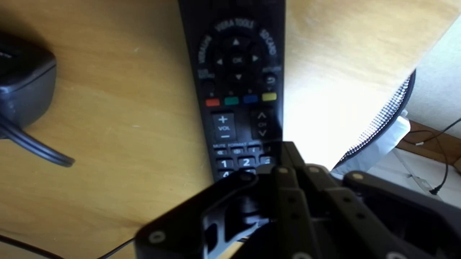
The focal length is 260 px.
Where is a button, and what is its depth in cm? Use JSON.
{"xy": [223, 119], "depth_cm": 15.9}
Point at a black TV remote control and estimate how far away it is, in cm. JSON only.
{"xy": [234, 28], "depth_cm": 12.9}
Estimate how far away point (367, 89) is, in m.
0.170
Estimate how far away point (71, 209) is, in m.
0.232
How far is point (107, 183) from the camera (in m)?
0.214
